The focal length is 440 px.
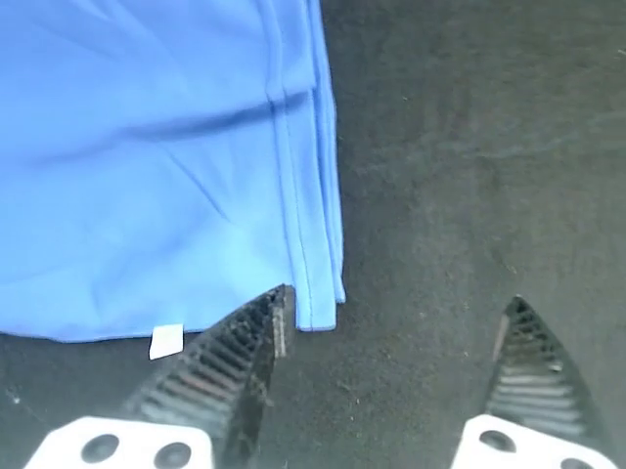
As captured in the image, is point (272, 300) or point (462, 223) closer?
point (272, 300)

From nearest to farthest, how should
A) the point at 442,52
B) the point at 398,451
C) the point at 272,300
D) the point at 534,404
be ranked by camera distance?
the point at 534,404 < the point at 272,300 < the point at 442,52 < the point at 398,451

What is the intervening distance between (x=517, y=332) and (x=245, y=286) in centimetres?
13.4

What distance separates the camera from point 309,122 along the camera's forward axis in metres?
0.19

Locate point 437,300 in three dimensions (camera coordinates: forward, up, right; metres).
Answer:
(0.211, -0.034, 0.061)

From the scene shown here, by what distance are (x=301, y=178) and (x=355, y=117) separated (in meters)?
0.04

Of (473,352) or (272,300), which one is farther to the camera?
(473,352)

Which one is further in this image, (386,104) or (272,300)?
(386,104)

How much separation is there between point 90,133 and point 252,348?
148mm

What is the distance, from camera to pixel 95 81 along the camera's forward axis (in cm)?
19.6

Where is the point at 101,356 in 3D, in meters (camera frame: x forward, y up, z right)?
(0.234, -0.067, -0.108)

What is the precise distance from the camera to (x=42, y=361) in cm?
23.8

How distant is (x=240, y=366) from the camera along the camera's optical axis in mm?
96

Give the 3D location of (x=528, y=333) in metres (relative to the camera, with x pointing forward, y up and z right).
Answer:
(0.105, -0.025, 0.052)

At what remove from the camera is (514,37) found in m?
0.18

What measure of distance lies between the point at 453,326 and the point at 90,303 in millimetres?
179

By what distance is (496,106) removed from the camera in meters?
0.19

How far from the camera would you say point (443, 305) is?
8.33 inches

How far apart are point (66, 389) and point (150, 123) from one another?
15.4 cm

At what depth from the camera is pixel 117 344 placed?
231 millimetres

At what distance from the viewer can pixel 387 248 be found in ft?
0.68

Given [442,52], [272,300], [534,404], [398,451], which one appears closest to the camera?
[534,404]

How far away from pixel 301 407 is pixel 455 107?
165 mm
